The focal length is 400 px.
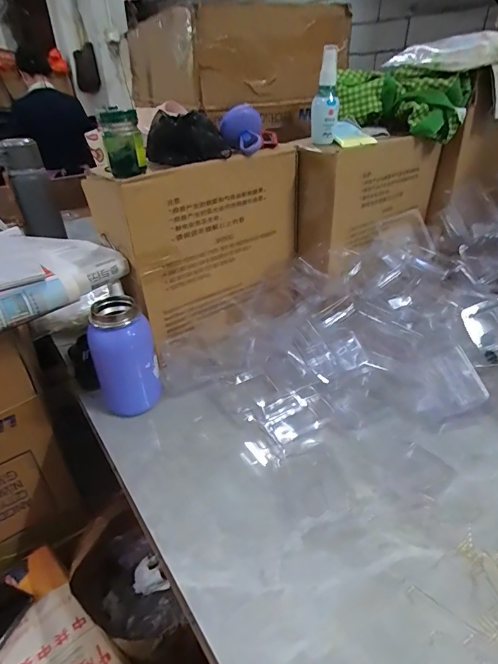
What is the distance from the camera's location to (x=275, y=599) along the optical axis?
32.9 cm

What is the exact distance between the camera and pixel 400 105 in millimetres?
642

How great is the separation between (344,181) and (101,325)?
1.309ft

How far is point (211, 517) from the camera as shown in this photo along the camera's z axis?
1.291ft

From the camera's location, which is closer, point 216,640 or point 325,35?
point 216,640

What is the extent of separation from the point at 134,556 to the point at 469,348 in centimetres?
63.4

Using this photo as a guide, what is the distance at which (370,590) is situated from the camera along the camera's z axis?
0.332 m

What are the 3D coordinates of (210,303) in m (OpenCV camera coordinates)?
(-0.059, -0.044, 0.608)

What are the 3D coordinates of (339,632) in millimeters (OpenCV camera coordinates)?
(70, 233, 307)

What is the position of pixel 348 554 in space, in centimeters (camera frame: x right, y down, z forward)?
(9.0, 20.0, 35.8)

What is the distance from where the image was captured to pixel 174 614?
2.033 ft

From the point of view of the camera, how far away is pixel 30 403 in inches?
22.37

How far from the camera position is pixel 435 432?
0.475 m

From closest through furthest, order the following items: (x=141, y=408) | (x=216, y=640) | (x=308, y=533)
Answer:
(x=216, y=640)
(x=308, y=533)
(x=141, y=408)

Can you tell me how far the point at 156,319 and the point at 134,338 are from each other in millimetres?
96

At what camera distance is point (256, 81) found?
72.8 centimetres

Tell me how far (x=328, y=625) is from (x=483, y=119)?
782 mm

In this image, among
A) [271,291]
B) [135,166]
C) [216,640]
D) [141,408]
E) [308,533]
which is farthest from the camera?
[271,291]

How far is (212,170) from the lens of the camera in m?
0.520

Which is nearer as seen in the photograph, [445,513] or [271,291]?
[445,513]

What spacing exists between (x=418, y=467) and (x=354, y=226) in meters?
0.382

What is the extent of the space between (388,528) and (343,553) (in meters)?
0.052

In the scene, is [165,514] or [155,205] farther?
[155,205]
